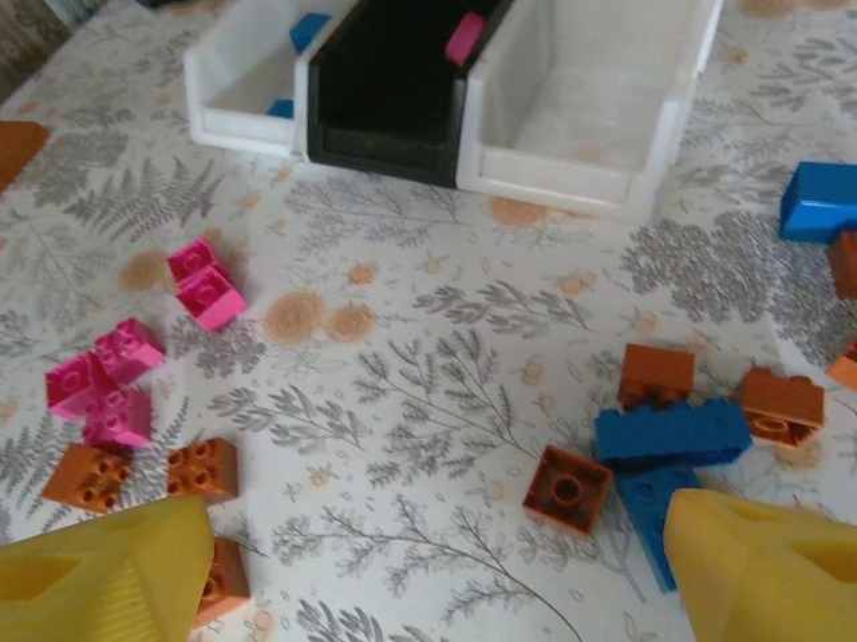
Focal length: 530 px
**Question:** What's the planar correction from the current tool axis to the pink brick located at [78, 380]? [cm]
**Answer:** Aligning the claw with the pink brick located at [78, 380] in the gripper frame takes 23.0 cm left and 10.6 cm down.

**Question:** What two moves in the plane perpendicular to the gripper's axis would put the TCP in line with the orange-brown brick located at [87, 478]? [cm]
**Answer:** Move the gripper 19.2 cm left and 12.9 cm down.

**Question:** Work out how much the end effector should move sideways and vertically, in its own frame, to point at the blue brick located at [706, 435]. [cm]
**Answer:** To line the gripper up with the blue brick located at [706, 435] in its own frame, it should move 11.9 cm right and 6.9 cm down.

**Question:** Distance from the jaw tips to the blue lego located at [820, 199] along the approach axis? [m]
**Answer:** 0.204 m from the fingertips.

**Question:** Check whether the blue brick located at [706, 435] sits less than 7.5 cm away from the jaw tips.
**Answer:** No

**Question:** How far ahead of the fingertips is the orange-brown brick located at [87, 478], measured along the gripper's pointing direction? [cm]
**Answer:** About 15.5 cm.

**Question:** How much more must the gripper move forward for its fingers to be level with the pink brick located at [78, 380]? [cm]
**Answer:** Approx. 22.1 cm.

